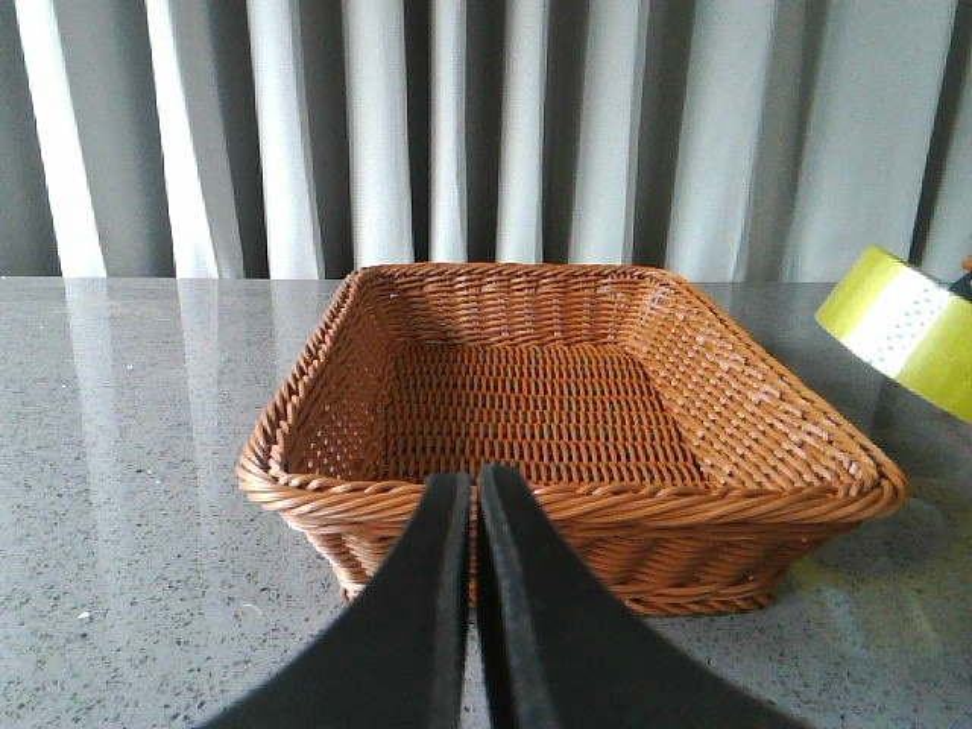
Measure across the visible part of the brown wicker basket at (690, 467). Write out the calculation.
Actual size ≈ 24.6 cm
Edges: (263, 416), (883, 455)
Size in pixels = √((883 − 263)² + (455 − 416)²) = 621 px
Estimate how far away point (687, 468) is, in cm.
40.0
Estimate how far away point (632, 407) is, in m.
0.465
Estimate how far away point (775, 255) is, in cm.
78.7
